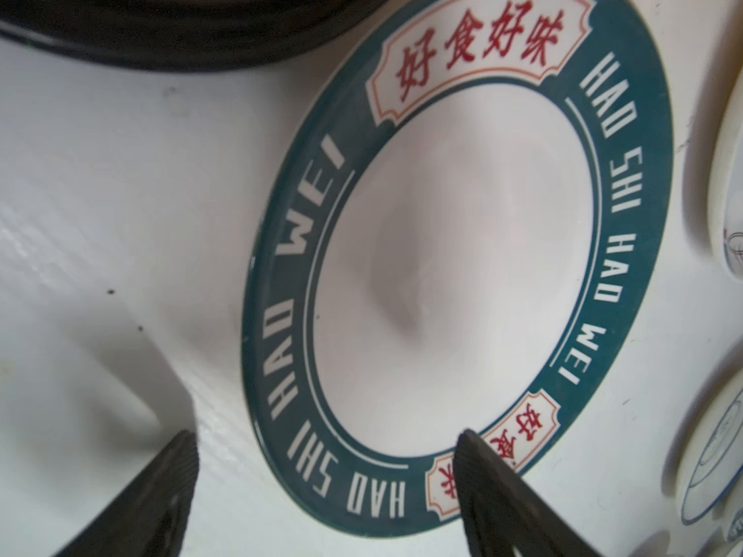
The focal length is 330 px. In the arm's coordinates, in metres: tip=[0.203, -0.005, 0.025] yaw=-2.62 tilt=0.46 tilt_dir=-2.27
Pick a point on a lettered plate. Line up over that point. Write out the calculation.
Lettered plate: pixel (454, 258)
Where the gripper would land: (311, 430)
Offset right in the image ~ 0.061 m
Offset up in the image ~ 0.041 m
Image right, in the arm's axes = (cos(yaw), sin(yaw)) = (cos(-2.62), sin(-2.62)) = (-0.867, -0.498)
Image up, in the arm's axes = (-sin(yaw), cos(yaw)) = (0.498, -0.867)
Move = offset right * image right + offset up * image up = 0.061 * (-0.867, -0.498) + 0.041 * (0.498, -0.867) = (-0.032, -0.066) m
Goal = tip + move = (0.203, -0.005) + (-0.032, -0.066) = (0.171, -0.071) m
Distance to move = sqrt((-0.032)**2 + (-0.066)**2) = 0.073 m
Lined up to begin with (within 0.02 m)? 0.073 >= 0.02, so no
